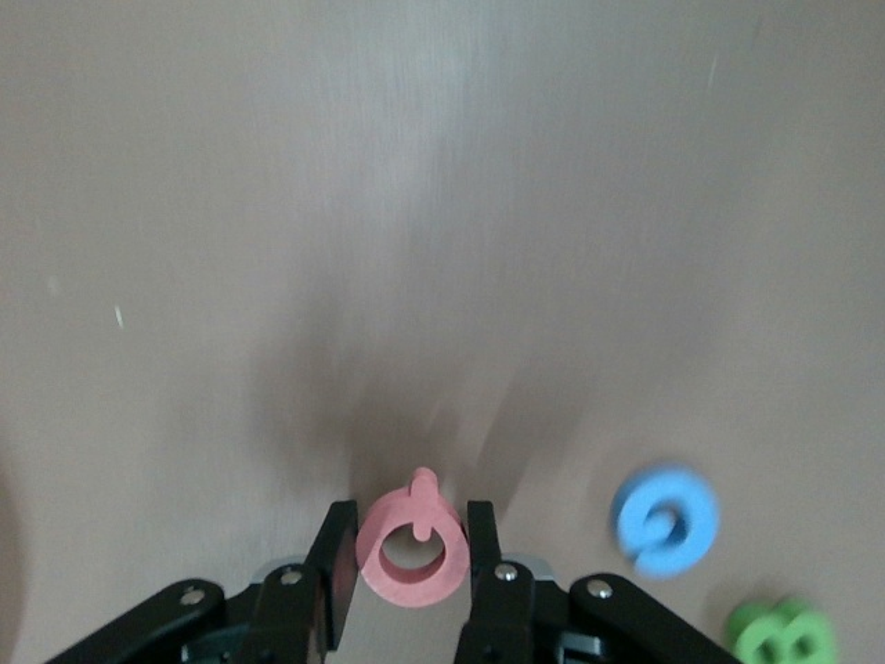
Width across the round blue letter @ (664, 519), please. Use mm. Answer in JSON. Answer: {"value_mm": 34}
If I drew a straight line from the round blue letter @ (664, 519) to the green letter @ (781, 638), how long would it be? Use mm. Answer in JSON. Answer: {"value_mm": 57}
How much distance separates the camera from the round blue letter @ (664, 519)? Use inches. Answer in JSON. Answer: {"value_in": 6.8}
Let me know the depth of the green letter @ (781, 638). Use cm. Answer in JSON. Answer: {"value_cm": 17.5}
